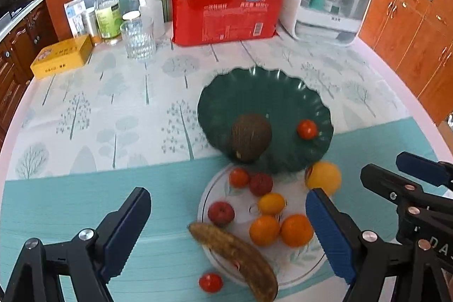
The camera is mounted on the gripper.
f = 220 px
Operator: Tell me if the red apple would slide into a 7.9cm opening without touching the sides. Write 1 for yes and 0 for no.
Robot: 1
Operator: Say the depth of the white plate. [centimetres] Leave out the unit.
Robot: 23.6
